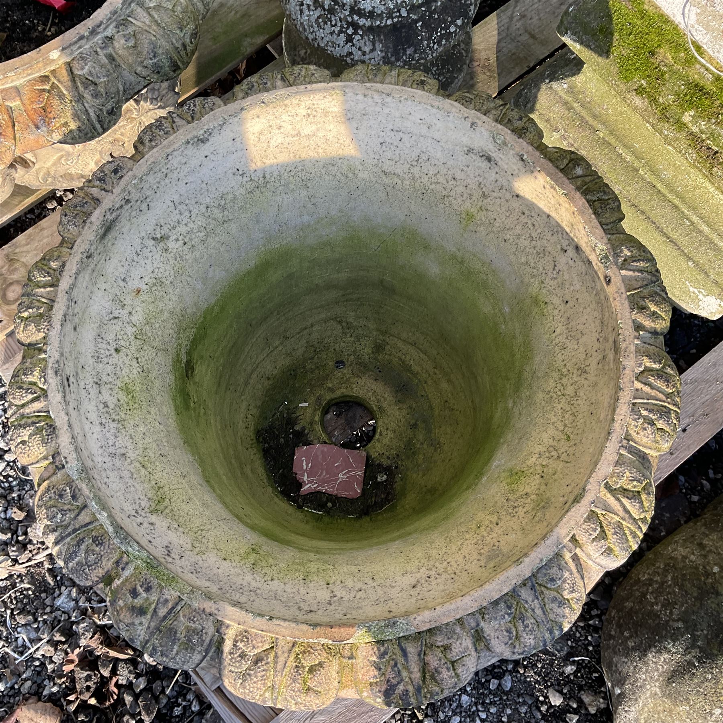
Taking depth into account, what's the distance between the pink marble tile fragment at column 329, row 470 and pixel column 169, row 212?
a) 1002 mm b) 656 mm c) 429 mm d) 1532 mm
c)
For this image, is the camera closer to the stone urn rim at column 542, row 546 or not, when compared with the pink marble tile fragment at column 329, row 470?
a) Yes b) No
a)
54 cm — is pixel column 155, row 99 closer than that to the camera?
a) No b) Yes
a)
